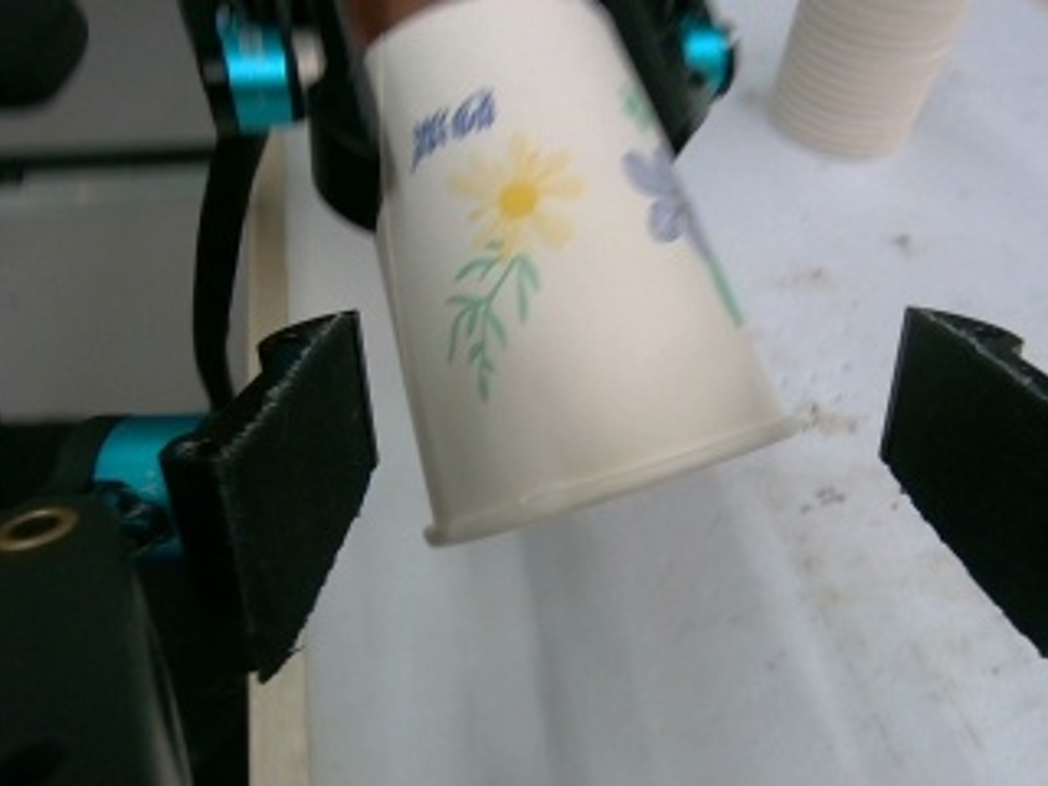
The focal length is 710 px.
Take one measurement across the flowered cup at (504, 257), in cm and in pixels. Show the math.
Real span ≈ 5.0 cm
Opposite edges: (392, 295), (684, 198)
Span in the image = √((684 − 392)² + (295 − 198)²) = 308 px
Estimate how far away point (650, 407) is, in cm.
9.8
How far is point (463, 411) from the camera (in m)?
0.106
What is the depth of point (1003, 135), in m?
0.375
